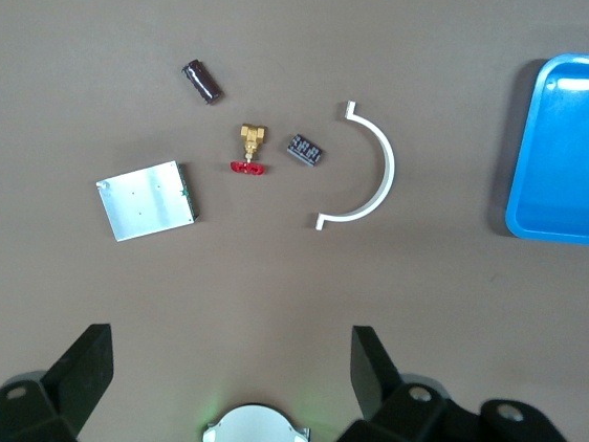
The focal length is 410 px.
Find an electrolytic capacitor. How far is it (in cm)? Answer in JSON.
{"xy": [196, 72], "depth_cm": 58.6}
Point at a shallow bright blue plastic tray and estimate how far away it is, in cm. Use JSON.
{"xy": [548, 206], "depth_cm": 61.4}
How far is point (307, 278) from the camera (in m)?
0.667
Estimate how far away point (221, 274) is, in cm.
67.5
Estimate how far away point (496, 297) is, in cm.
65.4
